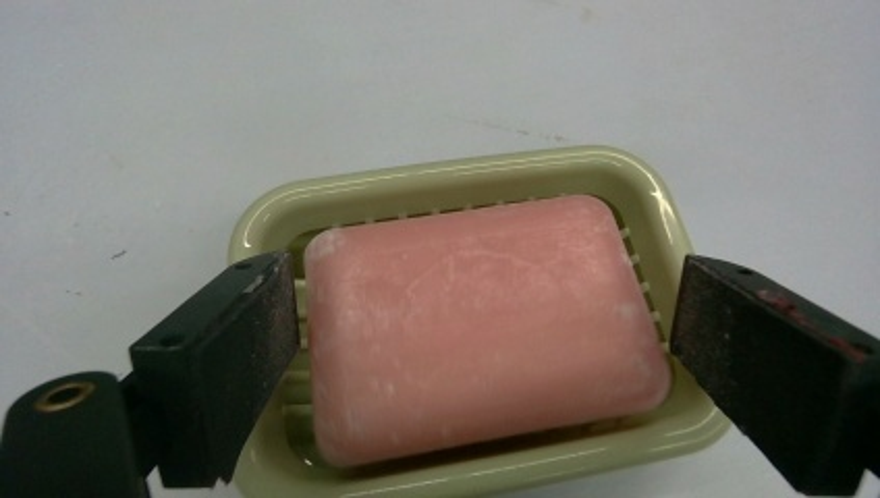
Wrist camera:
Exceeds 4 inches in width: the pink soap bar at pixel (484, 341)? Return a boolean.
false

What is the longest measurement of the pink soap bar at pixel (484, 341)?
Looks like 2.9 inches.

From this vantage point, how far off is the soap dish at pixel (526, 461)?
Approximately 3.9 inches.

